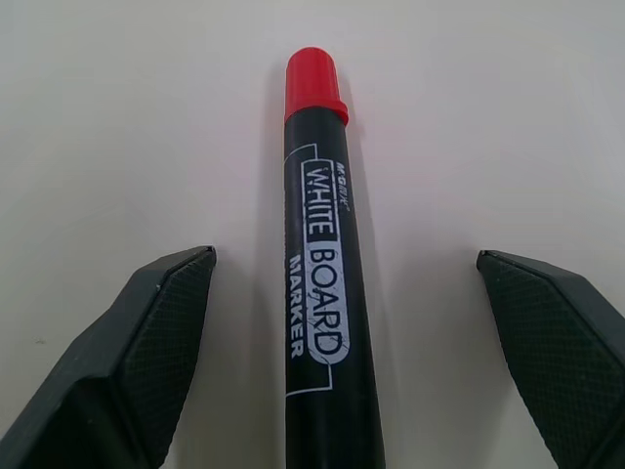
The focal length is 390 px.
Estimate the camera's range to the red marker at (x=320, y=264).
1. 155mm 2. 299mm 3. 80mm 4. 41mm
3
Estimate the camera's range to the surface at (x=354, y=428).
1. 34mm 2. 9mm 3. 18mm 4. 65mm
4
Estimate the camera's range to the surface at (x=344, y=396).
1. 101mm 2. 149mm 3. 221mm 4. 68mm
4
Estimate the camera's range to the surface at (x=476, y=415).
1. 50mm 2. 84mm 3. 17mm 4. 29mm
2
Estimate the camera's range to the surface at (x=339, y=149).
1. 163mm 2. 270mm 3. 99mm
3
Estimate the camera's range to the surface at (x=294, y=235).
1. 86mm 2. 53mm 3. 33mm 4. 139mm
1
